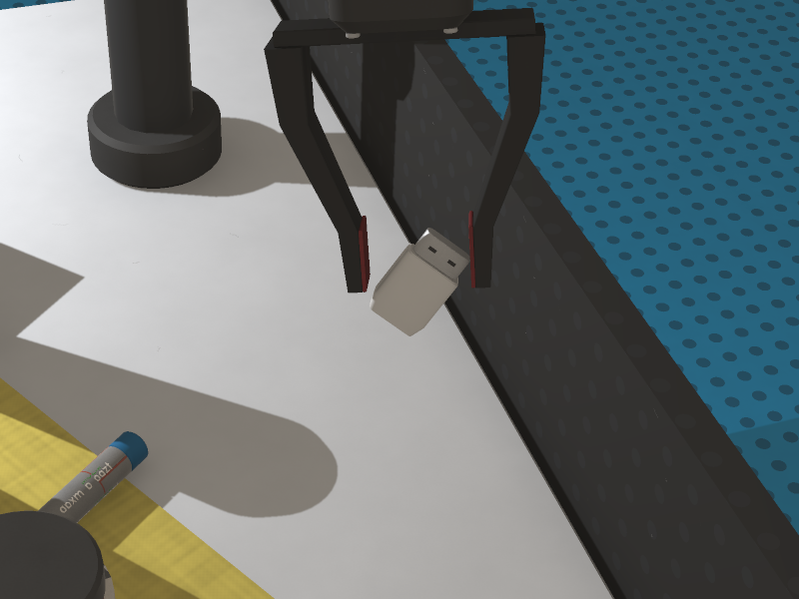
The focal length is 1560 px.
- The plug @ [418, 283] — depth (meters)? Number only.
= 0.591
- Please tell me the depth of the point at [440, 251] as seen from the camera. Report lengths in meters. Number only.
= 0.589
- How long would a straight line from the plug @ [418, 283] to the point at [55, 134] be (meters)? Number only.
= 0.579
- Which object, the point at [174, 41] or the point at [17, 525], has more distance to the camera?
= point at [174, 41]
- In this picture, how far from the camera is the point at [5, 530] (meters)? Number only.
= 0.645
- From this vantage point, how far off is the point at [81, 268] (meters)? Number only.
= 0.987
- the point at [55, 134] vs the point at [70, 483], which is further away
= point at [55, 134]
